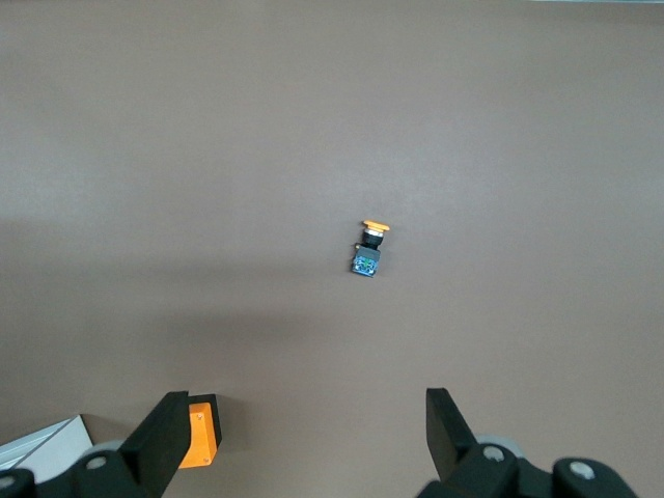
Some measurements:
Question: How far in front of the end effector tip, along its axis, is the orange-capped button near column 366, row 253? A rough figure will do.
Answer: 16 inches

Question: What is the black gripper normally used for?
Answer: Grasping and holding objects

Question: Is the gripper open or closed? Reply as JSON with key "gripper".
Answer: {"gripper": "open"}

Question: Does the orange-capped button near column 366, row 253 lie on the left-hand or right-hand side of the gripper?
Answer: right

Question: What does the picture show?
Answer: A small object with an orange top, dark middle and blue base lies on a plain greyish surface, with black gripper fingers at the bottom and part of a white object at the lower left.

